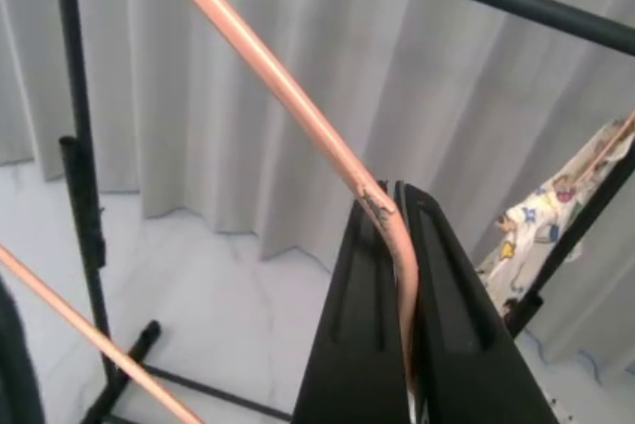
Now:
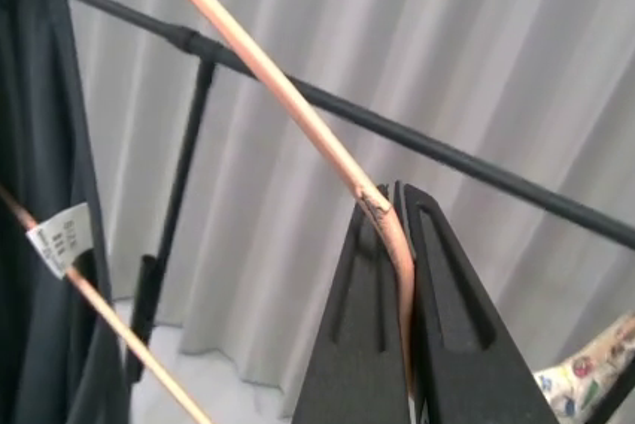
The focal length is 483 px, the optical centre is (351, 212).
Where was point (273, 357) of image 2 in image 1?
[240, 207]
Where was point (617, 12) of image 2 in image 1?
out of view
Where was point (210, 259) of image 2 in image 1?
[147, 118]
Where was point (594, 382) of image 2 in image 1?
[576, 203]
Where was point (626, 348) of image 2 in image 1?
[609, 161]
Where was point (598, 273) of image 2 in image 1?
[564, 73]
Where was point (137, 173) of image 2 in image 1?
[31, 32]
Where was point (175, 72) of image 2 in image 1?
out of view
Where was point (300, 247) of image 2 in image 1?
[242, 90]
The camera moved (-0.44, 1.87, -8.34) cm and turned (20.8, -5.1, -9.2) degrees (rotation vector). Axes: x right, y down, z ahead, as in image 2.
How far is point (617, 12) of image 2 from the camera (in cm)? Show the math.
Match in image 1: out of view, so can't triangulate
Depth by eye ≈ 92.9 cm
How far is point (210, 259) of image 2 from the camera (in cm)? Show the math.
Match in image 1: (147, 118)
Lens distortion: small
Without the rotation = (147, 118) rotated by (-20.8, 5.1, 9.2) degrees = (202, 268)
Disparity in y = 268 - 259 = 9 px, too small to triangulate
Depth by eye ≈ 153.4 cm
